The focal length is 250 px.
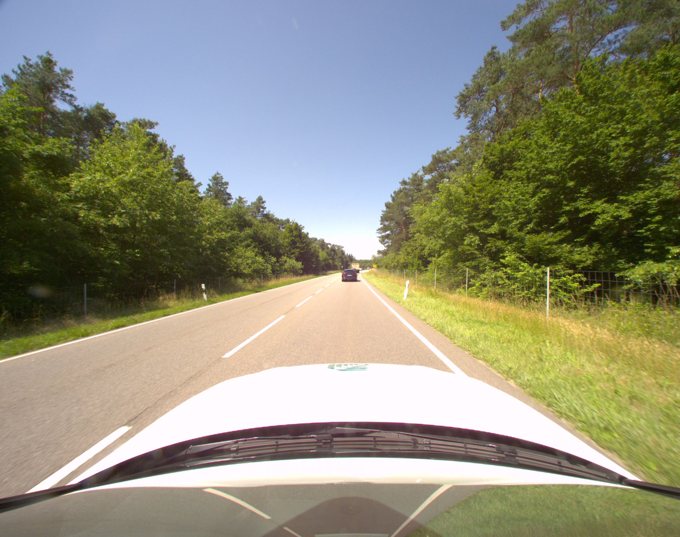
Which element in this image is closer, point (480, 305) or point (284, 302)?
point (480, 305)

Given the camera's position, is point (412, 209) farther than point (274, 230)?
No

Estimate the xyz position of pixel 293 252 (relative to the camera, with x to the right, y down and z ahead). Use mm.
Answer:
(-11130, -3187, 55569)

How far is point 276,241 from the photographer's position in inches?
2121

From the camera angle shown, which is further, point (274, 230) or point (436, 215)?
point (274, 230)

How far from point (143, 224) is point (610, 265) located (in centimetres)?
2139

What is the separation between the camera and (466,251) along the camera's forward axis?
48.6 ft

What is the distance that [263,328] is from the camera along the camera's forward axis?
6.65m

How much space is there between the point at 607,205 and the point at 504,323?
8040 mm

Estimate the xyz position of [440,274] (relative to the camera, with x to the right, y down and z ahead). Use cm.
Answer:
(951, 72, 2528)

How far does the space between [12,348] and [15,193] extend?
920 centimetres

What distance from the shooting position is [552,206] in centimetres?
1428

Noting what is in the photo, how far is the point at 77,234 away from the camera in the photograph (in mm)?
11775

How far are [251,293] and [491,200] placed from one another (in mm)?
15422

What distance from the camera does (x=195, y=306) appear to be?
35.4 feet

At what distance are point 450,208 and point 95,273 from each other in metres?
20.6

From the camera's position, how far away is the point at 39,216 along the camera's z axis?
10.2 meters

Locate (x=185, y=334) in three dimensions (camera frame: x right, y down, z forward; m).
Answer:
(-3.80, 1.58, 6.07)

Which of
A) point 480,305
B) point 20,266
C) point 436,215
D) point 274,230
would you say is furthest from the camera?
point 274,230

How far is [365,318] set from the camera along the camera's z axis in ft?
25.2

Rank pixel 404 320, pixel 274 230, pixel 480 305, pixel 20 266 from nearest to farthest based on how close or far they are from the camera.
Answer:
pixel 404 320 → pixel 480 305 → pixel 20 266 → pixel 274 230

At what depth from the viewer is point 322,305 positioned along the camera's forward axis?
427 inches

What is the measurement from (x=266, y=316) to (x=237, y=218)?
34.8 m
